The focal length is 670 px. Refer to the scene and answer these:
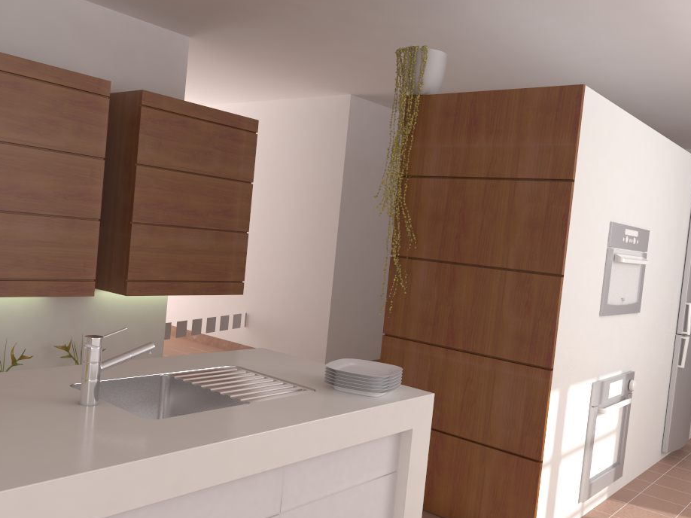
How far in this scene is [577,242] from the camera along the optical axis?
2883 mm

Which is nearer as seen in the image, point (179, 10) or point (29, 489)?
point (29, 489)

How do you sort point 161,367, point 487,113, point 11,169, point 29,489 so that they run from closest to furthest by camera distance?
point 29,489 < point 161,367 < point 487,113 < point 11,169

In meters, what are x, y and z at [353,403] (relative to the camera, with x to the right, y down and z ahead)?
(0.02, 0.42, 1.93)

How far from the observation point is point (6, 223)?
3380 mm

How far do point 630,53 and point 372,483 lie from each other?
3094 mm

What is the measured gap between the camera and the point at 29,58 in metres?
3.75

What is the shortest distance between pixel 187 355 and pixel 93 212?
168 centimetres

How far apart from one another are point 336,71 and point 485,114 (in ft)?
7.44

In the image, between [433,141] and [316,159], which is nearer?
[433,141]

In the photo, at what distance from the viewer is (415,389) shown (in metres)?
2.19

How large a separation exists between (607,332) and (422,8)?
1916 millimetres

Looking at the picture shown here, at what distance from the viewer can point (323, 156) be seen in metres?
6.01

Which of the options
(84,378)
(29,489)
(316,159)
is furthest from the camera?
(316,159)

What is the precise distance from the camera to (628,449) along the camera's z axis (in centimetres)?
378

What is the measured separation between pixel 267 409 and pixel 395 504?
625mm

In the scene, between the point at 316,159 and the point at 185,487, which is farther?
the point at 316,159

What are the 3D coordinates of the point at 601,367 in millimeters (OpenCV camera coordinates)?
(1274, 537, 3289)

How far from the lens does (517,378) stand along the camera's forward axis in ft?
9.51

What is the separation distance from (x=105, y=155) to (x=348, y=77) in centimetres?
199

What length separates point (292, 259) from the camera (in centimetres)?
622

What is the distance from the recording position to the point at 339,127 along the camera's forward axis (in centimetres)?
590

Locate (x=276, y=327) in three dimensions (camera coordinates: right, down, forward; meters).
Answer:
(-0.65, 0.65, 6.32)
